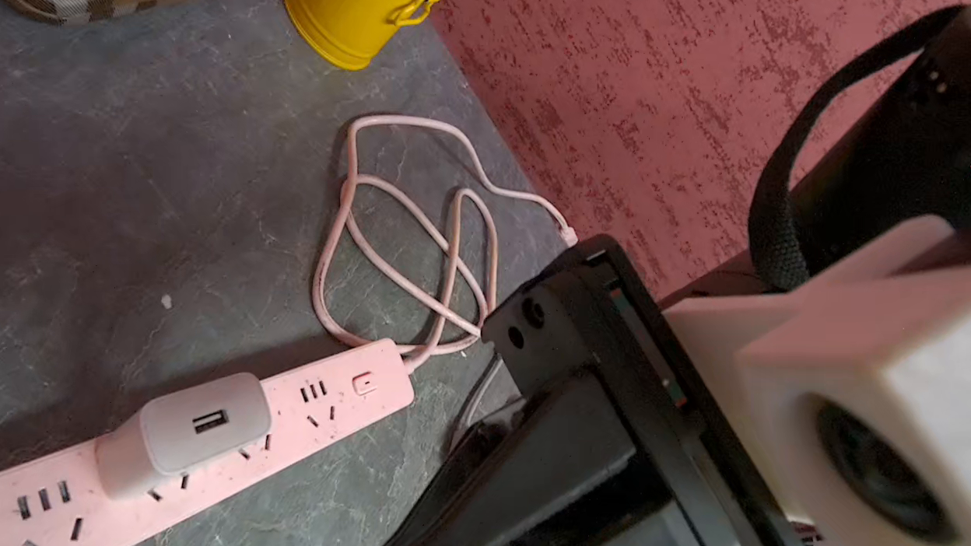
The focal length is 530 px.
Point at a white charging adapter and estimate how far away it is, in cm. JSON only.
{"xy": [211, 418], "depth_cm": 19.6}
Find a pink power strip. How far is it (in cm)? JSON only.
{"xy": [29, 526], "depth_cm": 19.3}
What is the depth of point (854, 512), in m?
0.067
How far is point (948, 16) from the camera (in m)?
0.127
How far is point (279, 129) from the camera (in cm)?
39.1
